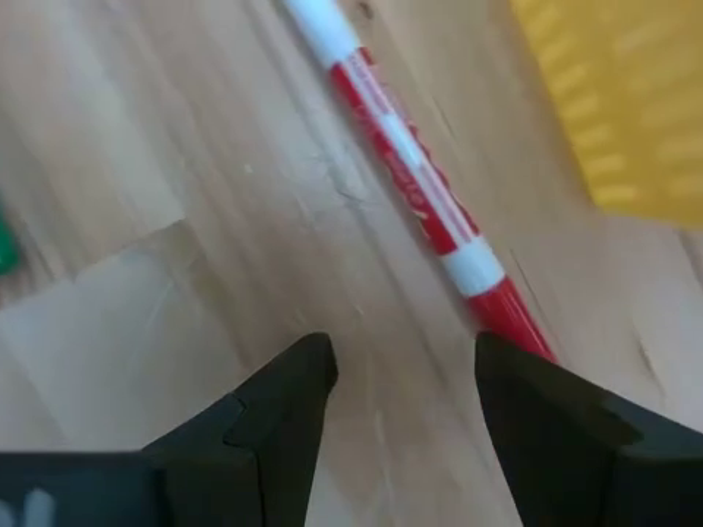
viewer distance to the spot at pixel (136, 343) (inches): 4
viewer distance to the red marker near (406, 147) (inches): 4
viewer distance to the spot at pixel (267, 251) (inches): 4
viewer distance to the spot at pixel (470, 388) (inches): 4
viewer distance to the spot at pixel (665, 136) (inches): 4
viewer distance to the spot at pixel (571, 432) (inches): 3
